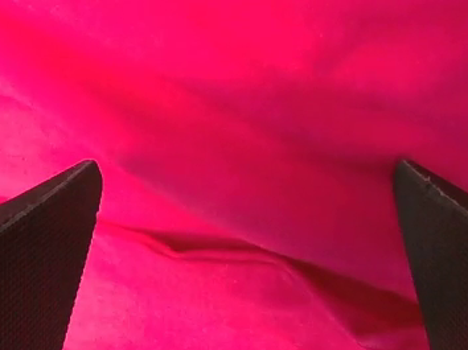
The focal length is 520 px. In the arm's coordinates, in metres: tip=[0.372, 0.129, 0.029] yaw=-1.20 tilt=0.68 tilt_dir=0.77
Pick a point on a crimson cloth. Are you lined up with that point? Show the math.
Crimson cloth: pixel (245, 11)
Where the gripper would land if lowered vertically: (267, 148)
Error right in the picture: about -0.006 m
Error up in the picture: about 0.044 m
Picture right, in the arm's axes = (cos(yaw), sin(yaw)) = (cos(-1.20), sin(-1.20)) = (0.362, -0.932)
Picture up, in the arm's axes = (-sin(yaw), cos(yaw)) = (0.932, 0.362)
Move = error right * picture right + error up * picture up = -0.006 * (0.362, -0.932) + 0.044 * (0.932, 0.362) = (0.039, 0.022) m
Goal = tip + move = (0.372, 0.129) + (0.039, 0.022) = (0.411, 0.151) m
Distance to move = sqrt(0.039^2 + 0.022^2) = 0.045 m
Lined up (within 0.02 m)? 0.045 >= 0.02, so no
